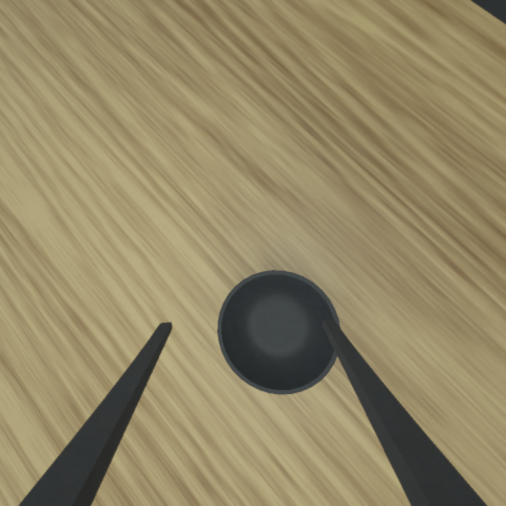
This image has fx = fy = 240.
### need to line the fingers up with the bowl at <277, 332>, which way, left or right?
Right.

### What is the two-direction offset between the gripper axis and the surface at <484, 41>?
6.7 inches to the right and 6.6 inches up.

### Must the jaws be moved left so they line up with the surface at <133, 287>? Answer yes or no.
Yes.

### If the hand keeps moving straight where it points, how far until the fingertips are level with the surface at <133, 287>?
About 3.5 inches.

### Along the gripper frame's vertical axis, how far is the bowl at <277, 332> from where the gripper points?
1.6 inches down.

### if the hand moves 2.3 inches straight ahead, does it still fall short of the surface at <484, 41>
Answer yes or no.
Yes.

